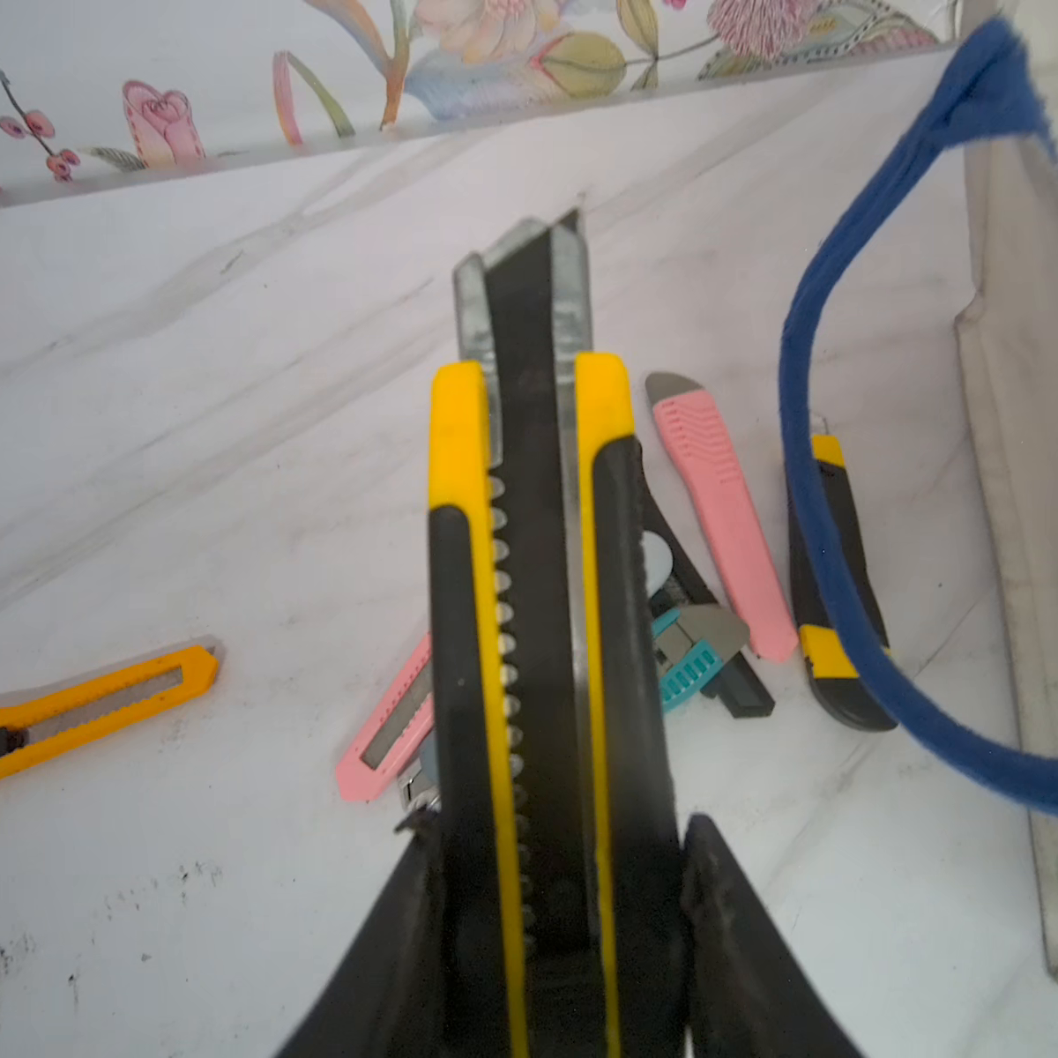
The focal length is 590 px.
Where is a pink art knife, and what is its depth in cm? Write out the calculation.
Location: (683, 409)
Opposite edges: (668, 373), (787, 657)
Apparent span = sqrt((787 - 668)^2 + (657 - 373)^2) = 308 px
Actual span ≈ 15.6 cm
Depth = focal length * actual span / apparent span = 590 * 15.6 / 308 = 29.9 cm
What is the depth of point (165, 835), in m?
0.272
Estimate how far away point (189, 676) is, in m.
0.287
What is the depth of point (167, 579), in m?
0.315
